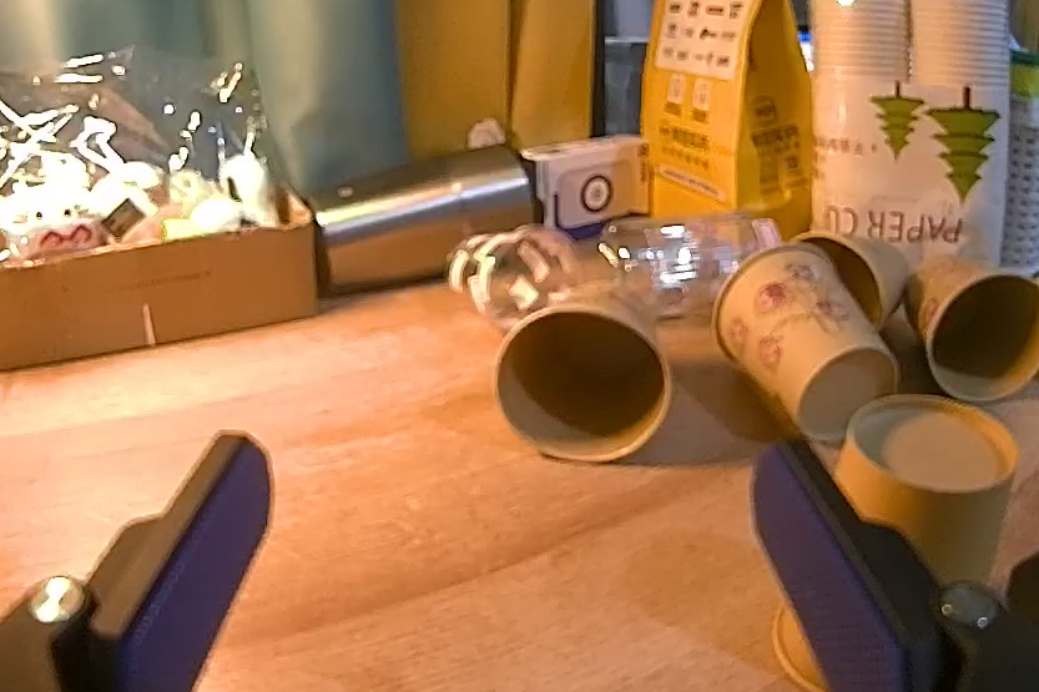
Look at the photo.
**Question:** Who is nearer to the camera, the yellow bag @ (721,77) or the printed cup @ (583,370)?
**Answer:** the printed cup

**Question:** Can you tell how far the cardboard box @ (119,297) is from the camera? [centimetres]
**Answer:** 41.9 cm

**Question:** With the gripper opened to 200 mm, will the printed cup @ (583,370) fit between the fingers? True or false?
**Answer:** true

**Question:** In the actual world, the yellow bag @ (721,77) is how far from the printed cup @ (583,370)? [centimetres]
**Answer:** 27.5 cm

